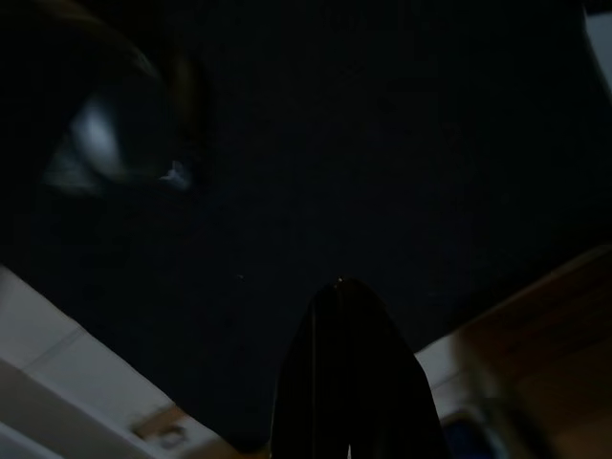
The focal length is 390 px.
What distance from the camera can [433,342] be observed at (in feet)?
2.172

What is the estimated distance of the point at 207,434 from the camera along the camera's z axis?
2.668 ft

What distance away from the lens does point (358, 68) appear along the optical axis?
0.502 m

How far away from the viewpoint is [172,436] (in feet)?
2.650

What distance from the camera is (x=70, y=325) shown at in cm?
67.4
